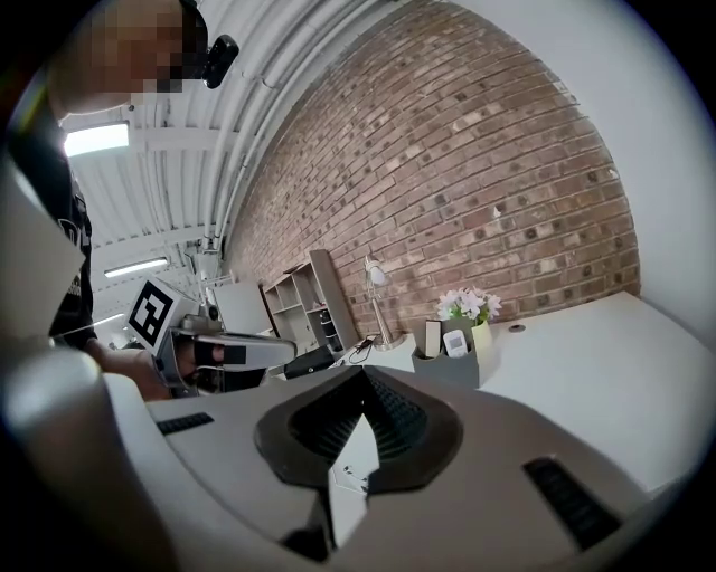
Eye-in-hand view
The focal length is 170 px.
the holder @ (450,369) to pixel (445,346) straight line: 59 millimetres
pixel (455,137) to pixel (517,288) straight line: 600 millimetres
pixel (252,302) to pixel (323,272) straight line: 1272 millimetres
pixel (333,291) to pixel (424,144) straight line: 848 millimetres
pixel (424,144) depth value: 538 millimetres
